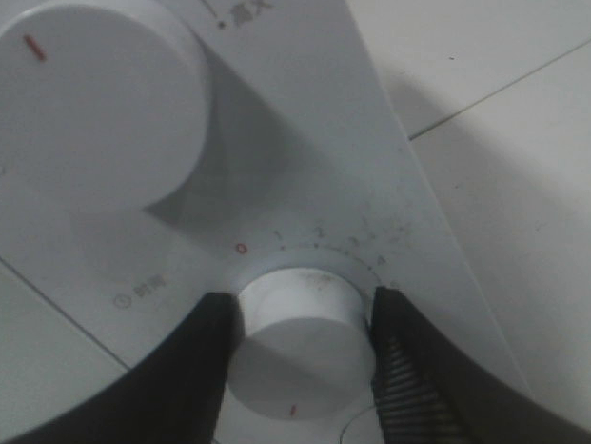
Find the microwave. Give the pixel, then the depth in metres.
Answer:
(308,115), 0.100 metres

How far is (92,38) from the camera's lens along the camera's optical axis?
7.3cm

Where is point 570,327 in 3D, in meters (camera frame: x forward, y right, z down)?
(0.206, 0.117, 0.045)

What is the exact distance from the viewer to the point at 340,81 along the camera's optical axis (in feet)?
0.320

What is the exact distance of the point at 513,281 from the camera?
23.8 centimetres

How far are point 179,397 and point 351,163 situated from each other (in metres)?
0.060

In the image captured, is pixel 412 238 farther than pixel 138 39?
Yes

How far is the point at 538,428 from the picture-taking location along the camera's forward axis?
0.211ft

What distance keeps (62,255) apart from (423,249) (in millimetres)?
87

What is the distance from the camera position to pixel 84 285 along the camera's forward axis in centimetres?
11.5

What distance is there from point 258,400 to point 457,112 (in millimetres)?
334

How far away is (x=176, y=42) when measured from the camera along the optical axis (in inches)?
3.03

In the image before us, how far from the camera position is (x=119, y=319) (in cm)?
12.2

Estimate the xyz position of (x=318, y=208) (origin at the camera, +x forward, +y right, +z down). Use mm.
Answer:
(112, 5, -3)

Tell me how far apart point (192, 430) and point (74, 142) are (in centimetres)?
5.2

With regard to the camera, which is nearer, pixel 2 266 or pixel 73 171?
pixel 73 171

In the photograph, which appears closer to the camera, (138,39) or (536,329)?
(138,39)

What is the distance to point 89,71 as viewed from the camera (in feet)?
0.246
